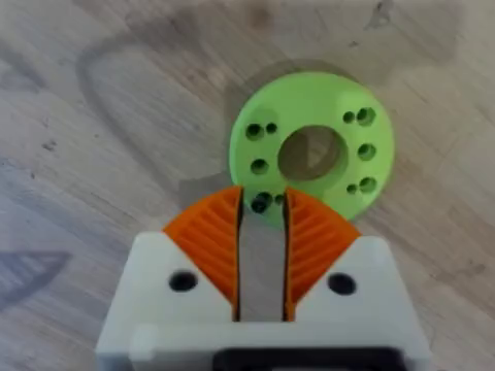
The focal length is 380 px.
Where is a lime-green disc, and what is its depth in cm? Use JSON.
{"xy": [307, 98], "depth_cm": 18.7}
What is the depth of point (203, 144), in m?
0.211
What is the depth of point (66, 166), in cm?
21.1
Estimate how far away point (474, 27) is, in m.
0.198
